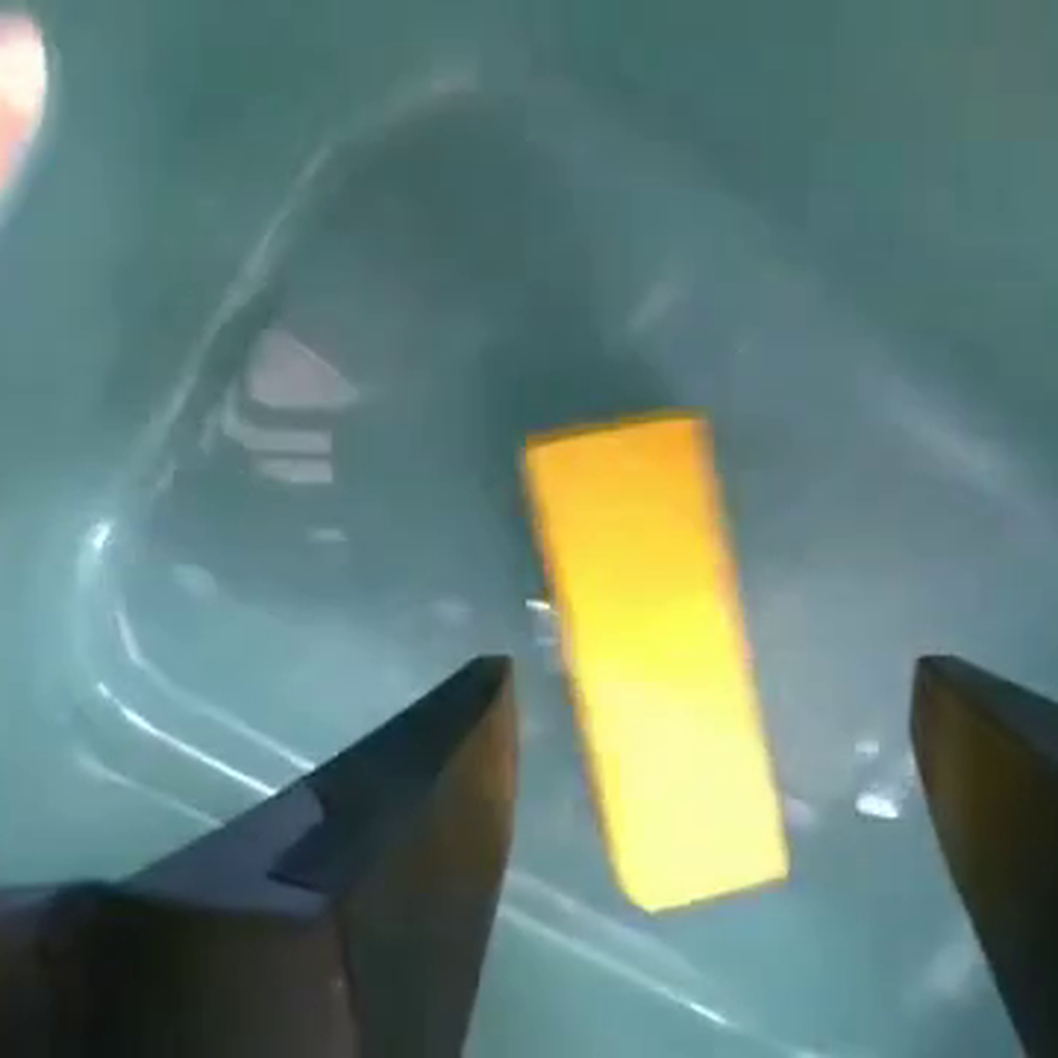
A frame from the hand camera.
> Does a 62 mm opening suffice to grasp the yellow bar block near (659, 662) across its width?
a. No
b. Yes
b. Yes
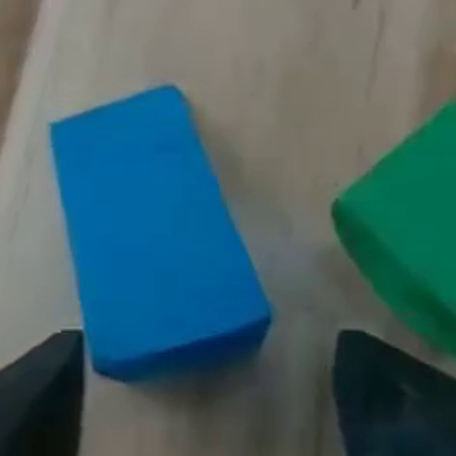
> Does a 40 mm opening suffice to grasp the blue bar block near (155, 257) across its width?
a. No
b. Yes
b. Yes
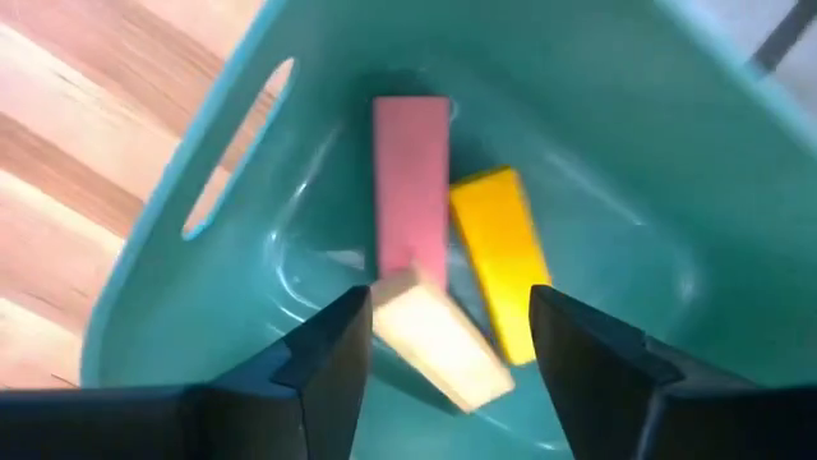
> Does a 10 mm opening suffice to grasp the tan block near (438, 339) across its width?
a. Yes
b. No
b. No
